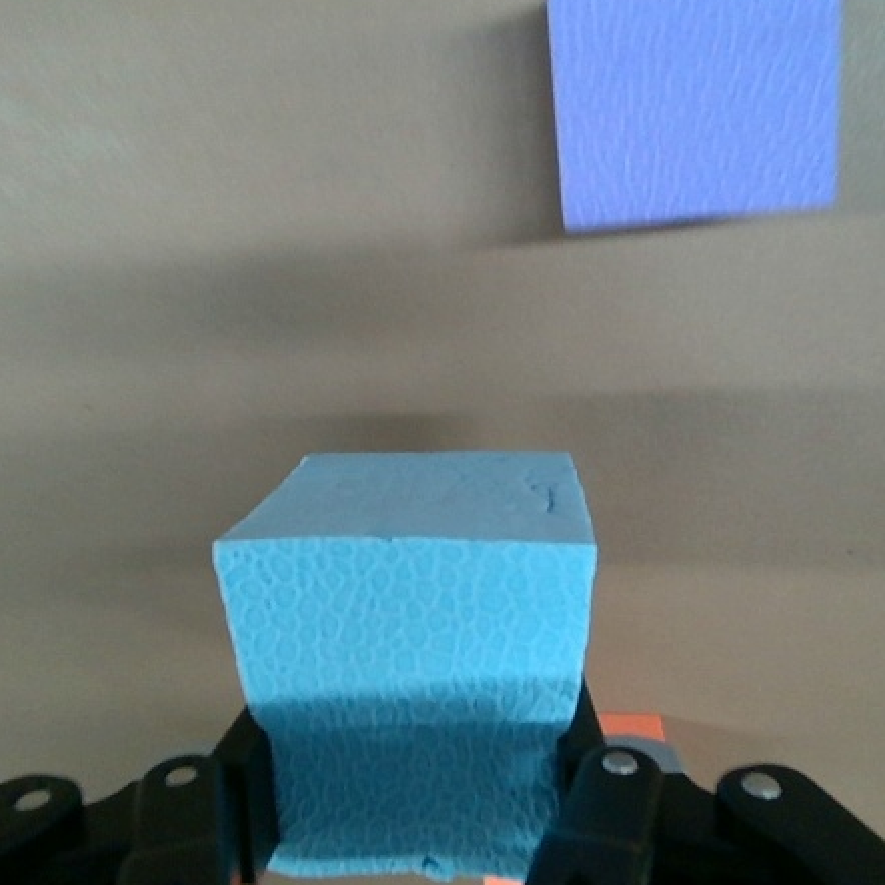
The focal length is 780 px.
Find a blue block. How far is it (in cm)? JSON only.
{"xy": [411, 639], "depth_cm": 12.5}
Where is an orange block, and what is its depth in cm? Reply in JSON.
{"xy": [633, 721], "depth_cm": 28.8}
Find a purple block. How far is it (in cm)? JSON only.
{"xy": [693, 81], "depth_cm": 16.6}
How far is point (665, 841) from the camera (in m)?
0.104
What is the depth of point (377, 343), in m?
0.251
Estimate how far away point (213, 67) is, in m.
0.229
